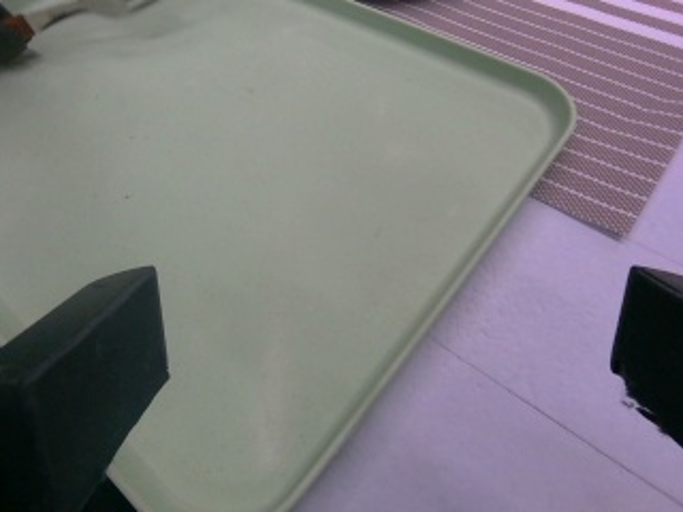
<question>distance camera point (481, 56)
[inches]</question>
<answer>Approximately 10.1in</answer>
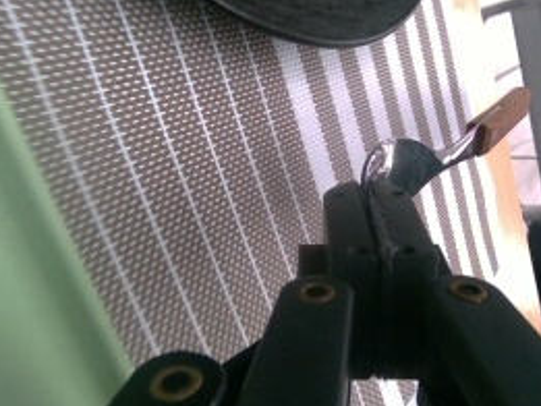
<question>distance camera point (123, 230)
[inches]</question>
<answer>Approximately 4.5in</answer>
